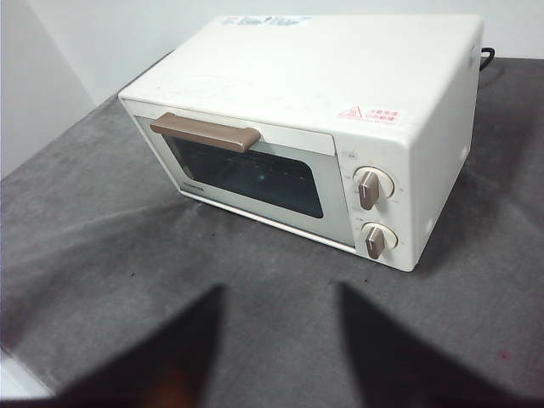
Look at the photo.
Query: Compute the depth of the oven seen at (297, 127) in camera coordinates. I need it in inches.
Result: Looks like 13.2 inches.
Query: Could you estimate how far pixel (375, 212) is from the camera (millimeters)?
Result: Close to 357 millimeters.
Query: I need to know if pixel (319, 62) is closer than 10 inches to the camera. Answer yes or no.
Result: no
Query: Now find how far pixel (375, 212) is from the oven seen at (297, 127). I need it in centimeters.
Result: 10.7 centimeters
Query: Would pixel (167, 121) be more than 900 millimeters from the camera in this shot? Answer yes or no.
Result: no
